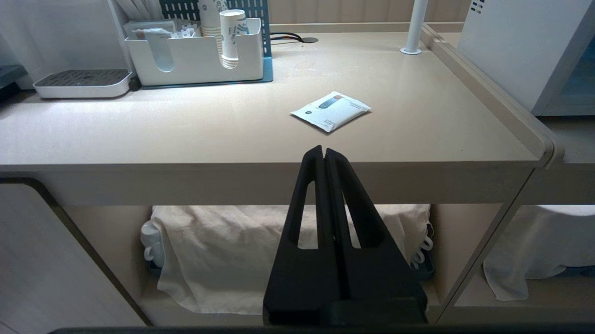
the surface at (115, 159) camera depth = 47.0 cm
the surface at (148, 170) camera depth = 46.6 cm
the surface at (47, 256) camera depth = 61.6 cm
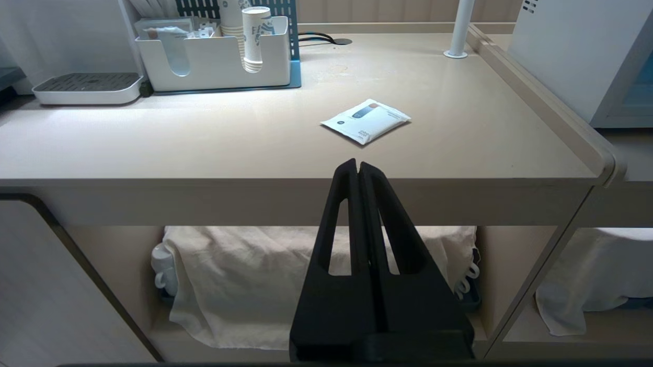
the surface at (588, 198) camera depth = 48.0 cm
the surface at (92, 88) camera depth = 63.7 cm
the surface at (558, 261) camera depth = 78.6 cm
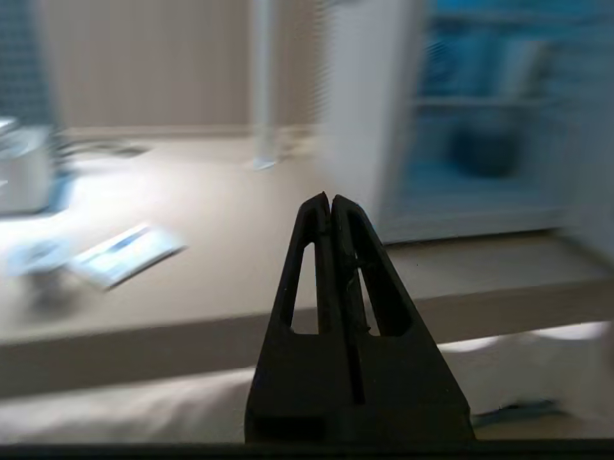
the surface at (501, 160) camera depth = 74.7 cm
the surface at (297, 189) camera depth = 80.4 cm
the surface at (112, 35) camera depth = 89.8 cm
